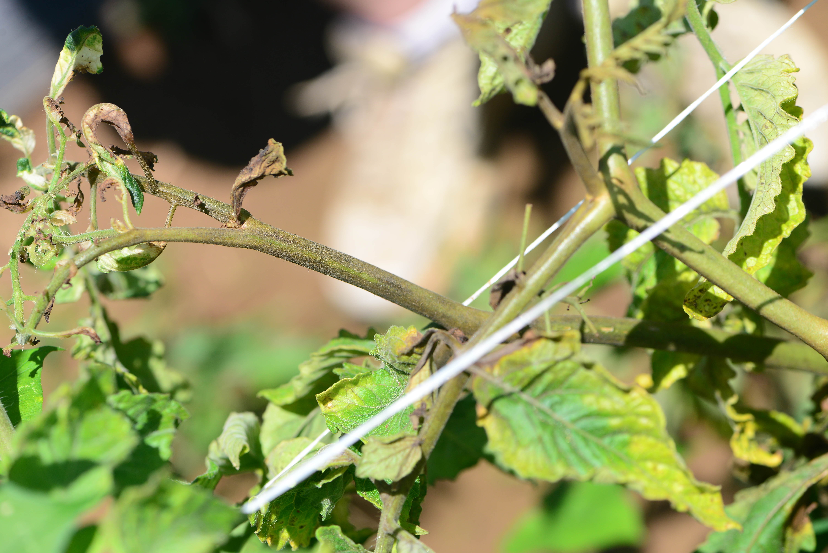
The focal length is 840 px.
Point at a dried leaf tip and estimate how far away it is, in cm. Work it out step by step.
Position in the image: (258, 171)
Opposite edges: (231, 225), (281, 146)
Apparent size = √((281 - 231)² + (225 - 146)²) = 93 px
Actual size ≈ 2.3 cm
Depth = focal length · actual size / apparent size = 840 · 2.3 / 93 = 20.8 cm
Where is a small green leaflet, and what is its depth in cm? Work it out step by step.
Position in the image: (585, 427)
Opposite edges: (475, 377), (734, 524)
Apparent size = √((734 - 475)² + (524 - 377)²) = 298 px
Actual size ≈ 6.4 cm
Depth = focal length · actual size / apparent size = 840 · 6.4 / 298 = 18.0 cm
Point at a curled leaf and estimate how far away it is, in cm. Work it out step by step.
Position in the image: (107, 154)
Opposite edges: (95, 104), (139, 214)
Apparent size = √((139 - 95)² + (214 - 104)²) = 118 px
Actual size ≈ 2.8 cm
Depth = focal length · actual size / apparent size = 840 · 2.8 / 118 = 19.9 cm
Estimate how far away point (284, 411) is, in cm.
28.4
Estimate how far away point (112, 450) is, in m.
0.164
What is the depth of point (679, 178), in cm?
27.4
